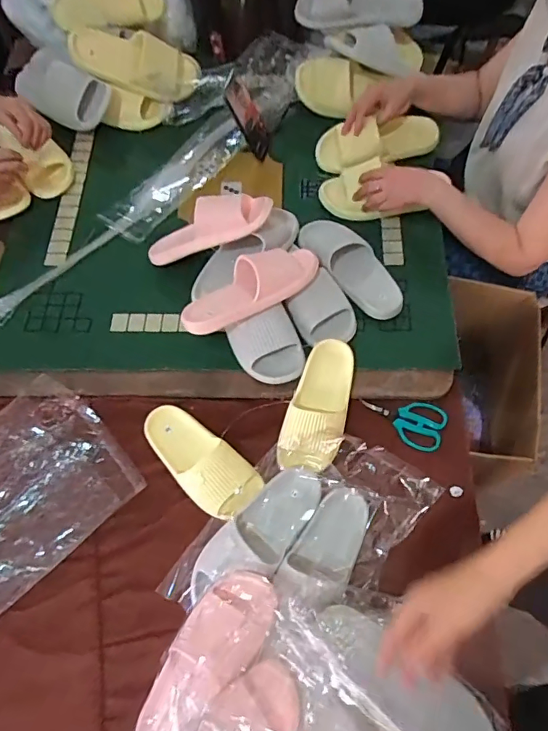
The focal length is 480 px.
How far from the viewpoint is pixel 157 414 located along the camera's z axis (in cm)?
85.0

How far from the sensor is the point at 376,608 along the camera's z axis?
645 millimetres

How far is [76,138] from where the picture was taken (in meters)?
1.18

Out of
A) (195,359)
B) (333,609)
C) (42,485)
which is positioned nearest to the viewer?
(333,609)

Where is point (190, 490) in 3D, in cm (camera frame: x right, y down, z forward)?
(-13.3, 20.8, 78.3)

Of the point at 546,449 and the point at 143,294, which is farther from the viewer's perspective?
the point at 546,449

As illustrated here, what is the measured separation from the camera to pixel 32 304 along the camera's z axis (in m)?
0.98

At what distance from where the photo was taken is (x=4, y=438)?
81.3 centimetres

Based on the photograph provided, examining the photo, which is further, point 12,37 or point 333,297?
point 12,37

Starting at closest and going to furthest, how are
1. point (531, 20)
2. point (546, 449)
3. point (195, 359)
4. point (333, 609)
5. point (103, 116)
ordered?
1. point (333, 609)
2. point (195, 359)
3. point (531, 20)
4. point (103, 116)
5. point (546, 449)

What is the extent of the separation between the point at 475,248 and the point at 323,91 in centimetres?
52.0

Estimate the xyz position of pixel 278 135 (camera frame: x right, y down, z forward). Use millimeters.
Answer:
(18, -520, 1161)

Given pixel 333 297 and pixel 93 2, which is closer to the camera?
pixel 333 297

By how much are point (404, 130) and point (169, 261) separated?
60.4 cm

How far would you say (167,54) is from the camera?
118.5 cm

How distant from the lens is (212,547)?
71.6 centimetres

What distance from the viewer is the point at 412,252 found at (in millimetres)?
990

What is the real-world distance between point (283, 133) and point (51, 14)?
622 mm

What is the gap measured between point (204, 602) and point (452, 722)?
1.158 ft

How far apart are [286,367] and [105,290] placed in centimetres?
39.6

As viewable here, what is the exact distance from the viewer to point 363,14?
1.14 meters

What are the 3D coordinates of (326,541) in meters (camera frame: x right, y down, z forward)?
(0.083, 0.277, 0.725)

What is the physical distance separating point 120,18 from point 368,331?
0.99 metres
